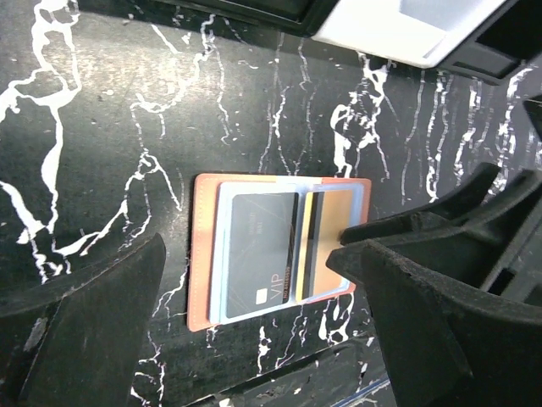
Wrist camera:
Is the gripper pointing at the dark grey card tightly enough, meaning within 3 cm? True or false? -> False.
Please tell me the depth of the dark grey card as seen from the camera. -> 22.6 cm, roughly.
